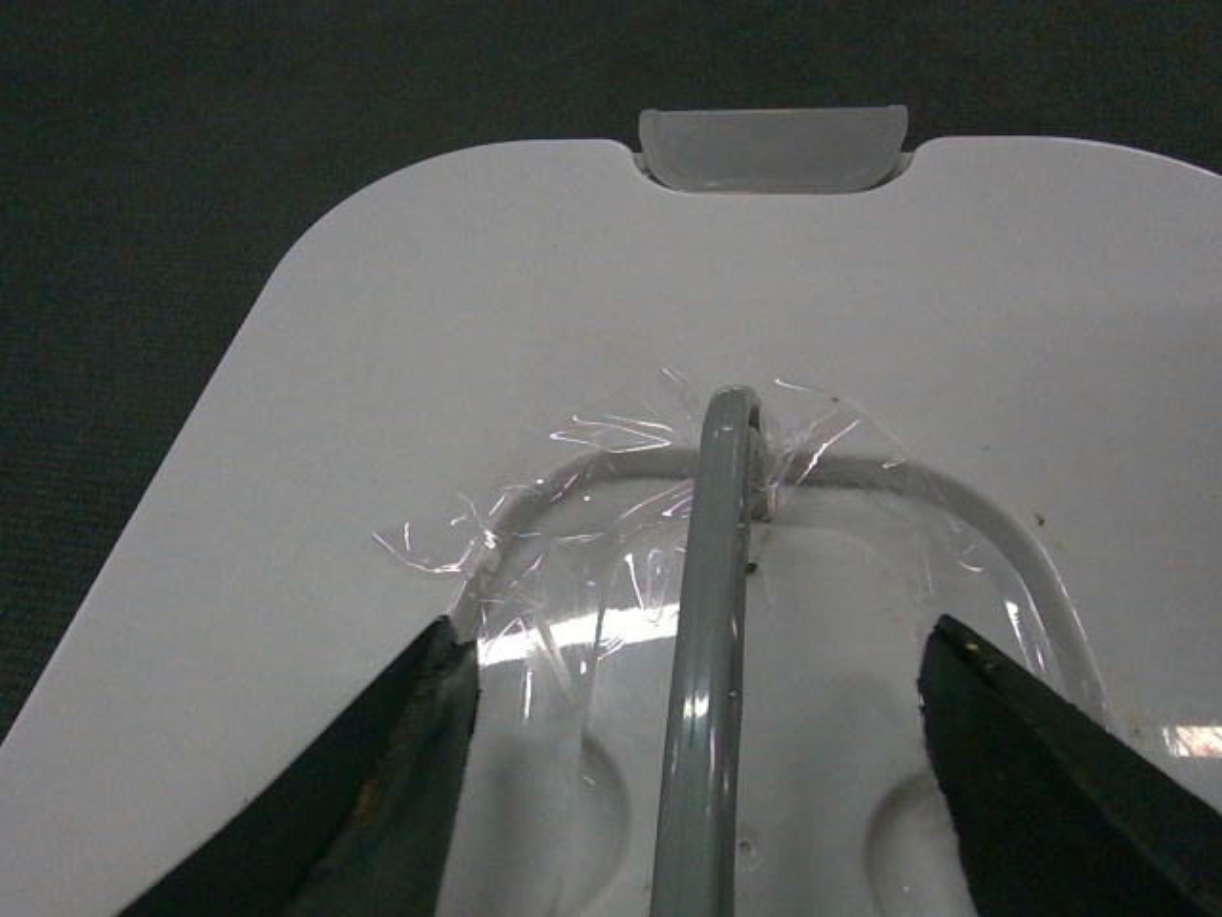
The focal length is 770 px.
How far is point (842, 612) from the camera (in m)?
0.12
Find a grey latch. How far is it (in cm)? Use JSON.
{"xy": [694, 142], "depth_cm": 18.8}
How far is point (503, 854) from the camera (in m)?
0.10
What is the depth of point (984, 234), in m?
0.17
